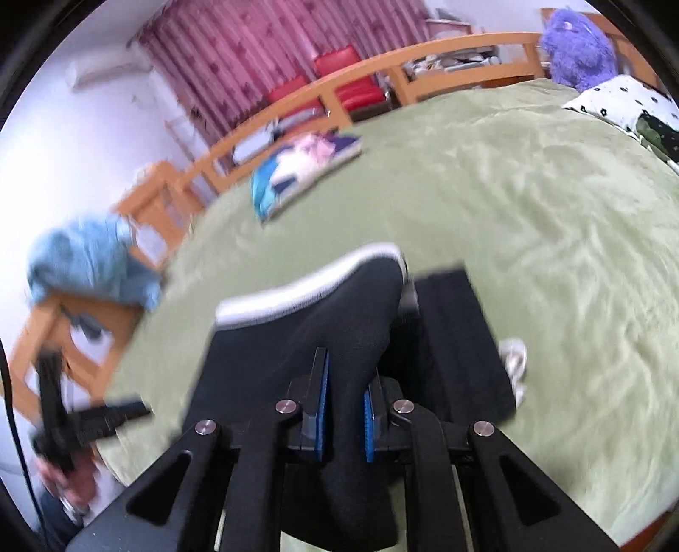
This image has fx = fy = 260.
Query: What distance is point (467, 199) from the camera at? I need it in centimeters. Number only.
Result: 35.9
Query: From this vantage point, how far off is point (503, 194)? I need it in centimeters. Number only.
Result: 32.7
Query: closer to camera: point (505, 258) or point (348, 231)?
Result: point (505, 258)
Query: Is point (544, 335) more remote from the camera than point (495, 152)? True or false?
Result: False
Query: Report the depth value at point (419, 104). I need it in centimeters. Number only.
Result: 78.0
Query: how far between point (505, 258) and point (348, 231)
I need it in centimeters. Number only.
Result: 26.4
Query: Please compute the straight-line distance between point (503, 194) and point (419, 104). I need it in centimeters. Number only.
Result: 71.5
